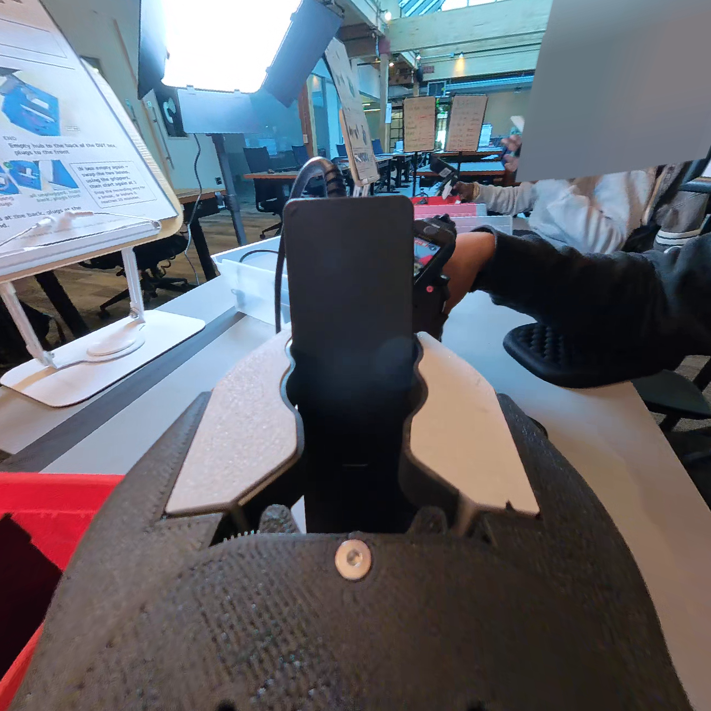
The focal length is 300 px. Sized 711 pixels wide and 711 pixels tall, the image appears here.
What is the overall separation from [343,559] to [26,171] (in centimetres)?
50.8

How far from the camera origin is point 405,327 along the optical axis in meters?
0.109

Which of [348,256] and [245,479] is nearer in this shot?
[245,479]

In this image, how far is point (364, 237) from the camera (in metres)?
0.101

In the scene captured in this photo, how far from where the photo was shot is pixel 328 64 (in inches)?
36.66

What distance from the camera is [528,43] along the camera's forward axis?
15.350 feet

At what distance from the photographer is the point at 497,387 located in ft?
1.169

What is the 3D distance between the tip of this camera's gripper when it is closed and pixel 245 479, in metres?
0.089

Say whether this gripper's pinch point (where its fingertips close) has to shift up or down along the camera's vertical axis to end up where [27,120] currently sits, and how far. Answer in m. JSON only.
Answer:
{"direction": "up", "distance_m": 0.253}

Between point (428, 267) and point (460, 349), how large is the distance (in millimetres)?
221

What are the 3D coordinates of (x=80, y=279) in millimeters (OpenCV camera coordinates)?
(-2607, -721, 2825)

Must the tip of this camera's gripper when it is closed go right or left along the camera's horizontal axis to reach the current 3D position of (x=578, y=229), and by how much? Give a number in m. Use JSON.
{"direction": "right", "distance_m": 0.611}

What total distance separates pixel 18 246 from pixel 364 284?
420mm

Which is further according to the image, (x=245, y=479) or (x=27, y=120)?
(x=27, y=120)

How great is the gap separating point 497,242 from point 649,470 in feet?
0.810

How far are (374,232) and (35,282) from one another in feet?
13.332

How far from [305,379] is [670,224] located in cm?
105.8

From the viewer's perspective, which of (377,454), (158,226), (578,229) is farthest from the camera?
(578,229)

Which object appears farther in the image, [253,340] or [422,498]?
[253,340]

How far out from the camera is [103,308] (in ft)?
7.041

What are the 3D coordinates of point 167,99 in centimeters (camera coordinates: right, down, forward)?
(-269.6, -367.1, 427.1)

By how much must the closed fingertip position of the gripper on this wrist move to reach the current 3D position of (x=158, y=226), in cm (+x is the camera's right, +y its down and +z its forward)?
(-28.2, -17.5, 28.2)

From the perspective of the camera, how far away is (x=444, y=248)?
233 mm

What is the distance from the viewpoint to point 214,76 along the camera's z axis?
1.985 feet

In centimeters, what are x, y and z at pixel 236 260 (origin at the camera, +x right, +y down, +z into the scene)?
(-21.3, -17.1, 53.5)

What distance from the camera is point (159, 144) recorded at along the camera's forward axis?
4495 millimetres

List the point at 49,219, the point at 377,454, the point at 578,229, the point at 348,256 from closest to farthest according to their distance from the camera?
the point at 348,256 < the point at 377,454 < the point at 49,219 < the point at 578,229
